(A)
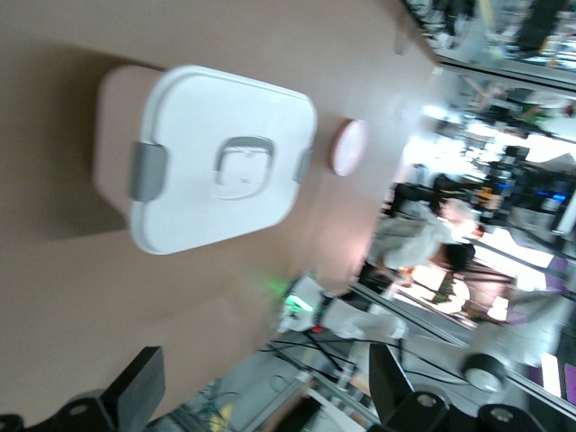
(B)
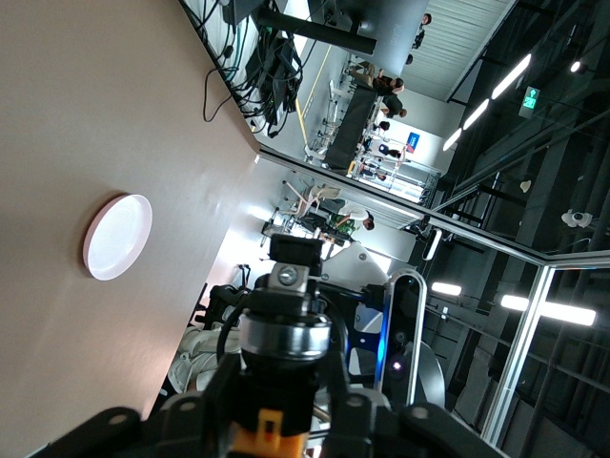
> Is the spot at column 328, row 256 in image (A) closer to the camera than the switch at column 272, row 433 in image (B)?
no
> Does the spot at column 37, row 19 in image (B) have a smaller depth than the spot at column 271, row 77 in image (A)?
yes
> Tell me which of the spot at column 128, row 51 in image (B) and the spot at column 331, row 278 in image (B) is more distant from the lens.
the spot at column 128, row 51 in image (B)
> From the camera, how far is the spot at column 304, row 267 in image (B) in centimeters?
around 15.2 cm
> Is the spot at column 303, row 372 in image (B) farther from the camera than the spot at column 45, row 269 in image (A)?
no
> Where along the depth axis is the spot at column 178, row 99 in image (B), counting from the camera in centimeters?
around 78.9 cm
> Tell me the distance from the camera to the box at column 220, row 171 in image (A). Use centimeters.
around 45.1 cm
